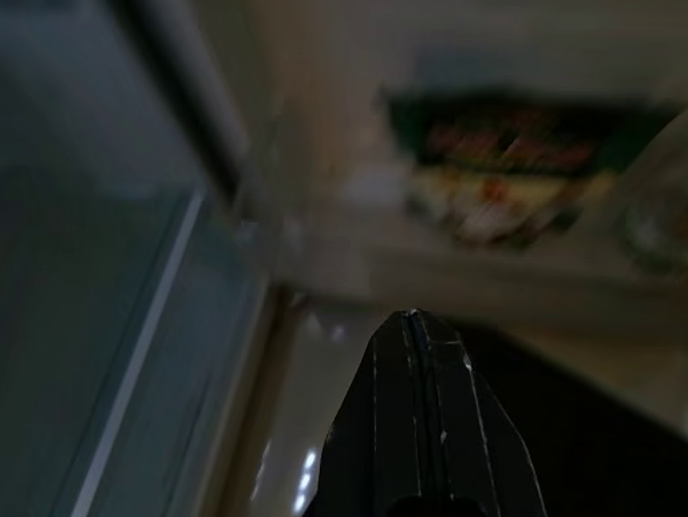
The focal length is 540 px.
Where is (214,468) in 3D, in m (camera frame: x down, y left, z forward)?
(0.227, 0.139, 0.576)

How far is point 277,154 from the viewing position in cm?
43.5

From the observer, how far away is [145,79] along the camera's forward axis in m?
0.390

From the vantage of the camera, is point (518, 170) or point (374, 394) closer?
point (374, 394)

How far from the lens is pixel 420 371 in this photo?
0.081 metres

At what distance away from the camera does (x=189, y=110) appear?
410 millimetres

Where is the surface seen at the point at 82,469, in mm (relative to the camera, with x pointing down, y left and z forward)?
(163, 202, 415)

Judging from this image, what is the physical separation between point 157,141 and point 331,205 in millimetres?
157

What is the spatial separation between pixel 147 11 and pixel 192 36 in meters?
0.030

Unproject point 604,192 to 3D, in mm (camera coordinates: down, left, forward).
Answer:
(-46, -180, 357)

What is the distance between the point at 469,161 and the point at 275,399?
43.6 centimetres

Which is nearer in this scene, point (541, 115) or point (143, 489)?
point (541, 115)

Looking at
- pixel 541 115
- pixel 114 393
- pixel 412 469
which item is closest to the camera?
pixel 412 469

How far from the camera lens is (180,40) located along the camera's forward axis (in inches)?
13.45

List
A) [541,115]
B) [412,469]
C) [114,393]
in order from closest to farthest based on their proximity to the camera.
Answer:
1. [412,469]
2. [541,115]
3. [114,393]

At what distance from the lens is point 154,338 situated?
44.6cm

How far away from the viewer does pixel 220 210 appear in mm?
507

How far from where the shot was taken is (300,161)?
0.446 meters

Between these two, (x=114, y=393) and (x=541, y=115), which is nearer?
(x=541, y=115)

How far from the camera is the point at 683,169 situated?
31.7 cm

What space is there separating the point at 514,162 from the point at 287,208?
0.749ft

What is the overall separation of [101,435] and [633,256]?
1.417 feet

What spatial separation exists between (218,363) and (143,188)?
7.94 inches
